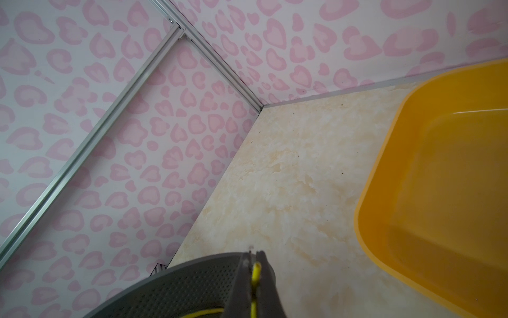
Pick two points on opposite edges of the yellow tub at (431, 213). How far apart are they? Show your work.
True size ≈ 23.9 cm
Opposite edges: (431, 79), (431, 298)
Apparent size = 298 − 79 = 219 px
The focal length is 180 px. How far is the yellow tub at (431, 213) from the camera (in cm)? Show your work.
Distance from the camera = focal length × true size / apparent size = 180 × 23.9 / 219 = 19.6 cm
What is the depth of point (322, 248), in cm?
28.8
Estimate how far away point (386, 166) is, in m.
0.234
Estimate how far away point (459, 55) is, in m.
0.288
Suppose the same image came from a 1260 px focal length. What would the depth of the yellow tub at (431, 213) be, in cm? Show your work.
Distance from the camera = focal length × true size / apparent size = 1260 × 23.9 / 219 = 137.5 cm
